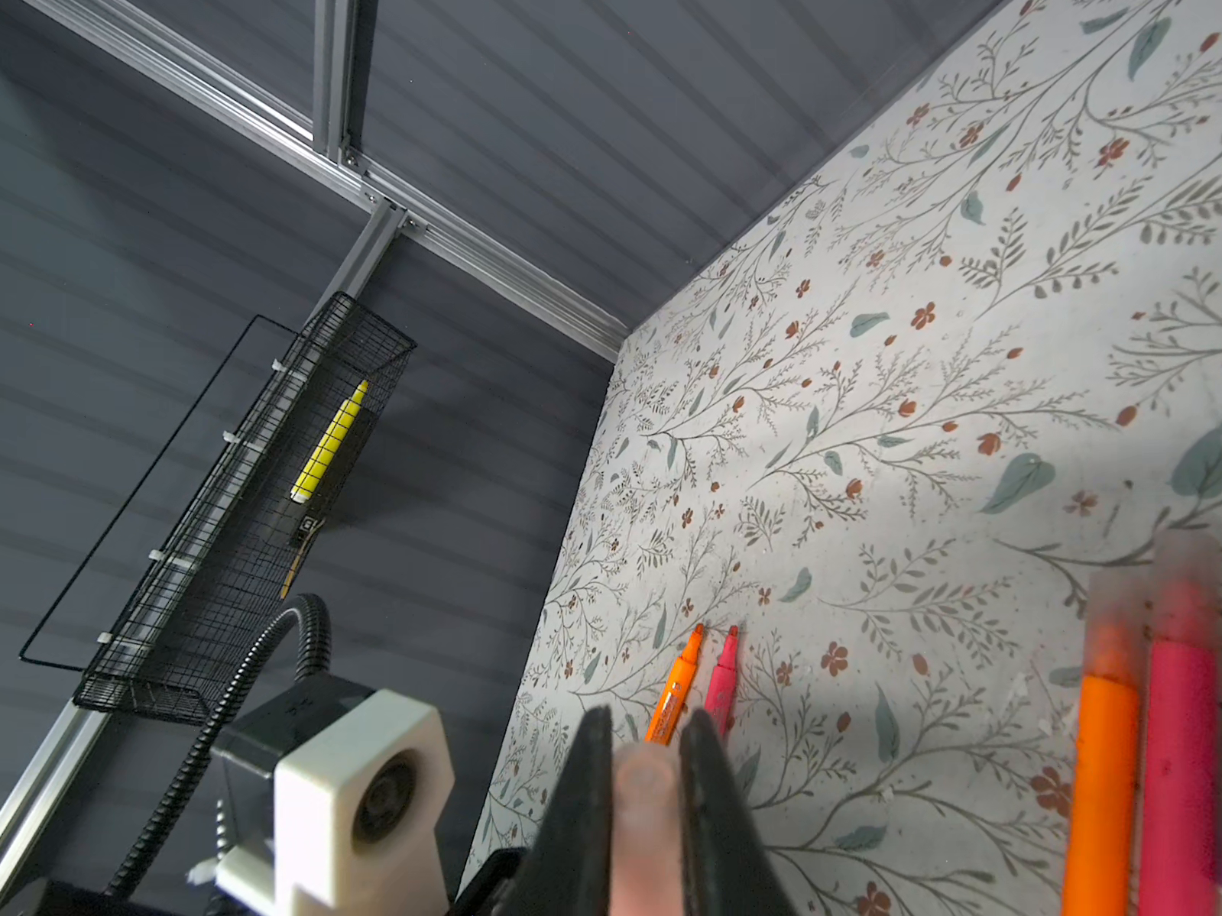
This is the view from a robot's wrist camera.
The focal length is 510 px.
In a camera frame with z pointing forward, is the z-offset from the orange pen at pixel (1102, 819) to the pink pen at pixel (725, 676) positive or negative?
positive
Using a depth slice that isolates whichever of the orange pen at pixel (1102, 819) and the pink pen at pixel (725, 676) is nearer, would the slice exclude the pink pen at pixel (725, 676)?
yes
If the frame were rotated by two half-turns, where would the pink pen at pixel (725, 676) sit relative to the pen cap at pixel (1117, 587), left or right?
left
Which side should I shove the orange pen at pixel (1102, 819) from, left or right, so it slides out of the frame across the more distant side edge?
right
Suppose the pen cap at pixel (1117, 587) and a cup placed at the exact middle of the image trade positions. Which way does the cup travel, right or left?
right
